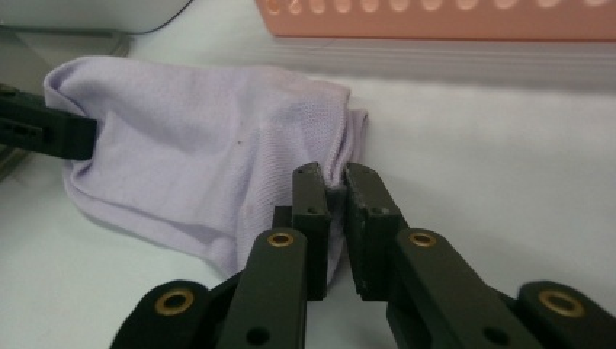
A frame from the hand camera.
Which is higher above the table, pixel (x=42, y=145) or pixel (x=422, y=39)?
Pixel (x=42, y=145)
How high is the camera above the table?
10.8 centimeters
